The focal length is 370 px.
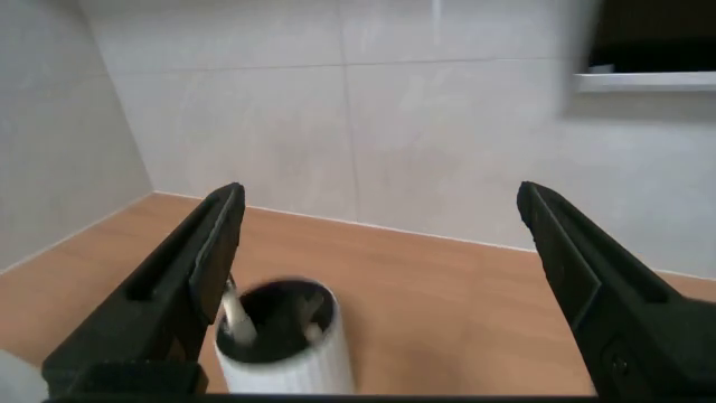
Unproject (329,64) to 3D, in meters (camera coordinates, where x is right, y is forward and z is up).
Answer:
(-0.057, 0.783, 0.289)

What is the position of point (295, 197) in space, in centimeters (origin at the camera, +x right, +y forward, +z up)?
(-16.4, 100.3, 0.8)

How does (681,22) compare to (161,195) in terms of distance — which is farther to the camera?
(161,195)

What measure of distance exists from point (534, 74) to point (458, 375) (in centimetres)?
52.0

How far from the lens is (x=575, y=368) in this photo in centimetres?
54.1

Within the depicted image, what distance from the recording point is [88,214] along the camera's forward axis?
3.527 ft

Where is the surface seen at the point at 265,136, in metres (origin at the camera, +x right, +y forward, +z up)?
(-0.231, 0.941, 0.165)

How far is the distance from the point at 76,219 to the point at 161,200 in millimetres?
225

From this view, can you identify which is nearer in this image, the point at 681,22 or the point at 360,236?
the point at 681,22

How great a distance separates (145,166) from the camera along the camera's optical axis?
120.5 cm

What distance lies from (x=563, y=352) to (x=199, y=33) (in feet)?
3.247

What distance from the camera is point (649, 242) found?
0.713 m

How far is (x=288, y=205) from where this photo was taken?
1.029 m

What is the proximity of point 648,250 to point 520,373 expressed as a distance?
40.9cm

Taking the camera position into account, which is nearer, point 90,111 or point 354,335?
point 354,335

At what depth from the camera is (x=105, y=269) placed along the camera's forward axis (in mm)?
869

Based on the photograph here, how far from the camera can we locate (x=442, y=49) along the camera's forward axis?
2.246ft

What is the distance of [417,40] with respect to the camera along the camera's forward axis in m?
0.693

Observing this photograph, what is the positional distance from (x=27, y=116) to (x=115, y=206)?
32.6 centimetres

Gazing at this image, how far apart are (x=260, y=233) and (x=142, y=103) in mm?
540

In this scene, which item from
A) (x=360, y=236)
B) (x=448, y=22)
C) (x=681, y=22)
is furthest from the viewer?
(x=360, y=236)

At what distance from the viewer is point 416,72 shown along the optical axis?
2.367 feet

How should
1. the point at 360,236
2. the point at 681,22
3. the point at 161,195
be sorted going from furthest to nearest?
the point at 161,195, the point at 360,236, the point at 681,22
